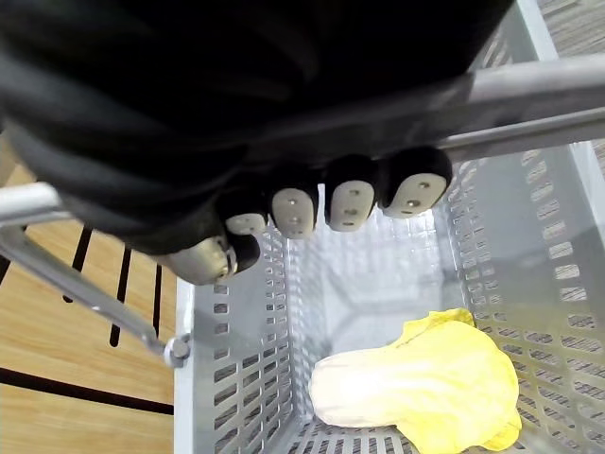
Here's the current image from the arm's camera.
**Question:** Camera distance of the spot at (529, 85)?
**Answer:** The depth is 0.064 m.

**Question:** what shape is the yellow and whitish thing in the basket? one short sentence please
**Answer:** it's long and rounded, with a pale narrower end and a wider, leafy-looking yellow end.

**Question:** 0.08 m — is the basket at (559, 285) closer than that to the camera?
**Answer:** No.

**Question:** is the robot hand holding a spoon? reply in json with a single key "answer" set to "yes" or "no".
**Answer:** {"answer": "no"}

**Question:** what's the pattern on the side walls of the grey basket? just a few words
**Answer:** rows of small slots

